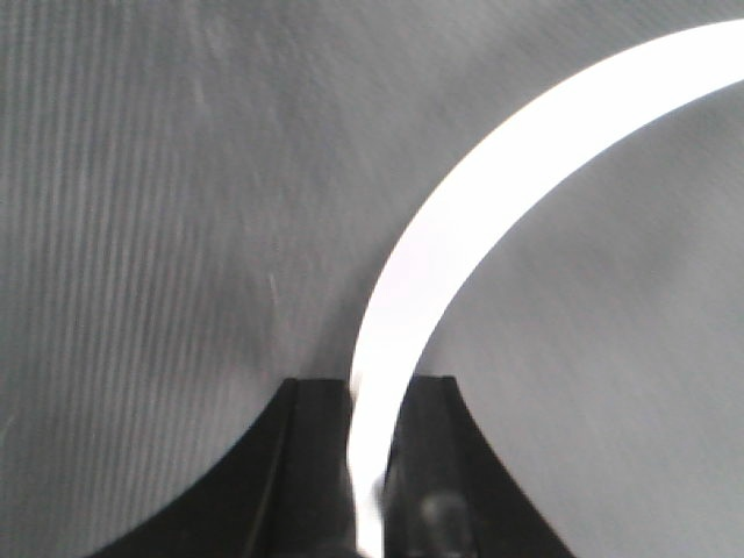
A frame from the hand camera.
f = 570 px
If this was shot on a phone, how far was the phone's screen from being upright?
Approx. 67 deg.
